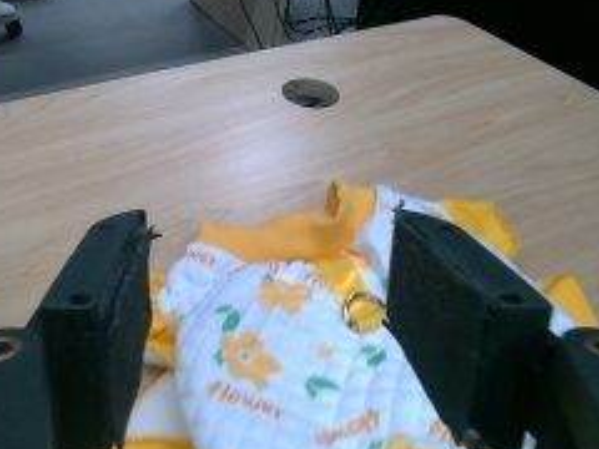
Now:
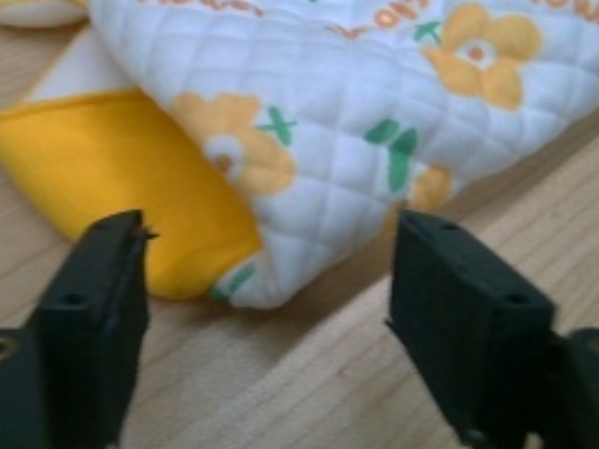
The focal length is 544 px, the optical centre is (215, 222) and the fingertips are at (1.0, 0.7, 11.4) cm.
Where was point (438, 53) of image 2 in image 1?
out of view
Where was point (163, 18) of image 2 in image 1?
[220, 417]
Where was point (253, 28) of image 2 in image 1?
[271, 434]
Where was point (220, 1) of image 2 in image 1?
[255, 401]
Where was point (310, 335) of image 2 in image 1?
out of view
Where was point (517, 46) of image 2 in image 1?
out of view
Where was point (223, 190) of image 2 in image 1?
out of view
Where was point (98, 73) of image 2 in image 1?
[173, 421]
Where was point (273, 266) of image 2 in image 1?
out of view
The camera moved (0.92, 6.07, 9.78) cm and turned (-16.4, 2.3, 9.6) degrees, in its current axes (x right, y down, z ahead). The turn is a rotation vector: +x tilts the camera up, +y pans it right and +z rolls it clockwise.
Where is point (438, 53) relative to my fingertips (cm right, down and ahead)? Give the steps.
Same point in image 1: out of view, so can't triangulate
Depth by eye ≈ 12.4 cm
Right of the camera = (x − centre x) × depth ÷ focal length = (438 − 215) × 12.4 ÷ 544 = 5.1 cm
Down from the camera = (y − centre y) × depth ÷ focal length = (53 − 222) × 12.4 ÷ 544 = -3.9 cm
From the fingertips = (right, down, depth) − fingertips = (5.1, -3.9, 12.4) − (1.0, 0.7, 11.4) = (4.1, -4.6, 1.0) cm
Is that point where the fingertips would close? no
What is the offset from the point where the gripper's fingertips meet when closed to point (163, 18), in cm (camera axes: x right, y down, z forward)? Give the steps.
Same point in image 1: (220, 417)
Lens distortion: small
Without the rotation = (220, 417) rotated by (16.4, -2.3, -9.6) degrees = (216, 253)
Parallax in y = 253 − 18 = 235 px
Pixels from centre = 253 − 222 = 31 px
Depth = (focal length × move down − pixels from centre × move ahead) ÷ parallax = (544 × 6.07 − 31 × 9.78) ÷ 235 = (3302.08 − 303.18) ÷ 235 = 2998.9 ÷ 235 = 12.8 cm
Right of the camera = (x − centre x) × depth ÷ focal length = (163 − 215) × 12.8 ÷ 544 = -1.2 cm
Down from the camera = (y − centre y) × depth ÷ focal length = (18 − 222) × 12.8 ÷ 544 = -4.8 cm
From the fingertips = (right, down, depth) − fingertips = (-1.2, -4.8, 12.8) − (1.0, 0.7, 11.4) = (-2.2, -5.5, 1.4) cm
Is that point where the fingertips would close? no
